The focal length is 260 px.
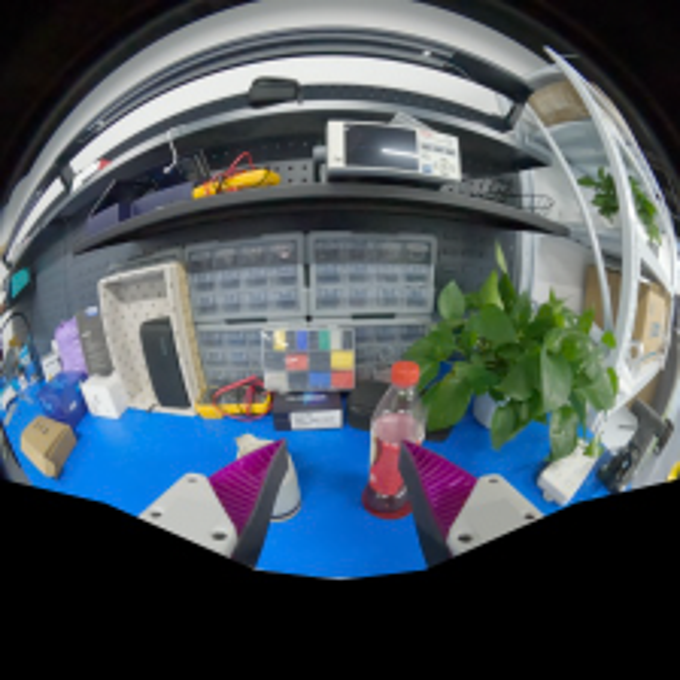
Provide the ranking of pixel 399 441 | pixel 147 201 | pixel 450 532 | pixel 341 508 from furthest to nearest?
pixel 147 201
pixel 341 508
pixel 399 441
pixel 450 532

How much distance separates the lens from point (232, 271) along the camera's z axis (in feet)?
1.752

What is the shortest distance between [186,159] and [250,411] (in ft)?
2.020

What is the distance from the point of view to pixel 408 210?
554mm

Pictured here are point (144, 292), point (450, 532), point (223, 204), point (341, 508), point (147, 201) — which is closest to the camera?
point (450, 532)

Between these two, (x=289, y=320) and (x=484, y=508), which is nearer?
(x=484, y=508)

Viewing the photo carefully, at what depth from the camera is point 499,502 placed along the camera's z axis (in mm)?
68

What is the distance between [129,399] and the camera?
0.527m

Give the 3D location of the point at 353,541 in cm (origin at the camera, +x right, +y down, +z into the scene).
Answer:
(1.6, 27.6, 28.0)

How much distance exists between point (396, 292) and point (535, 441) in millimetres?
462

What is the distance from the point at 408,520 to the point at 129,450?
57.6 cm

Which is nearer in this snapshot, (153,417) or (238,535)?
(238,535)

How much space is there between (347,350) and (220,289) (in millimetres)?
316

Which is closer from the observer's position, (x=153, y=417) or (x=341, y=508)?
(x=341, y=508)

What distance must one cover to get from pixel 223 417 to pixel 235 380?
10.7cm

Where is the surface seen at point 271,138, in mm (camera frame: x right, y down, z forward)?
(-177, -507, 508)

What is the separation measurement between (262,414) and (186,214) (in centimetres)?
44.0

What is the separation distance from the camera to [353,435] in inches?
19.91

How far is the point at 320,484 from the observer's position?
0.388 meters

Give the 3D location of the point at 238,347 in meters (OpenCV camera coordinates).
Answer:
(-0.245, 0.021, 0.596)

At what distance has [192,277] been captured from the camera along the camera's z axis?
1.736 ft

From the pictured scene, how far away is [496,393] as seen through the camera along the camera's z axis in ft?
1.369

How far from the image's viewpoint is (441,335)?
40.9 centimetres
